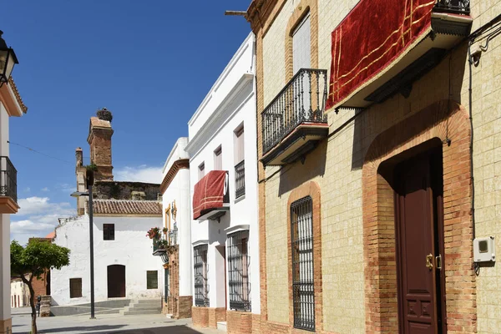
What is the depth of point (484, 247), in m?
5.496
